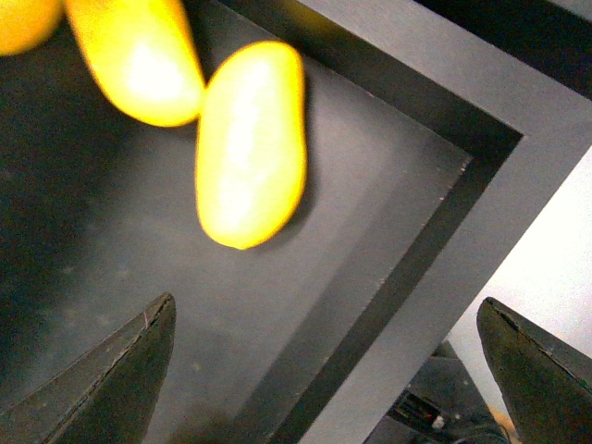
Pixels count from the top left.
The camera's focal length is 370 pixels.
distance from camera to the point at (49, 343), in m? about 0.267 m
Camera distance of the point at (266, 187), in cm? about 19.7 cm
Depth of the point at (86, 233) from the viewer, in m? about 0.261 m
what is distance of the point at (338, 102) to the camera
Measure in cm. about 23.1 cm
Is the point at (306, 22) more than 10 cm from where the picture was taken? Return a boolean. true
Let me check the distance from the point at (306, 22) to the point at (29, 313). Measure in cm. about 27.5 cm
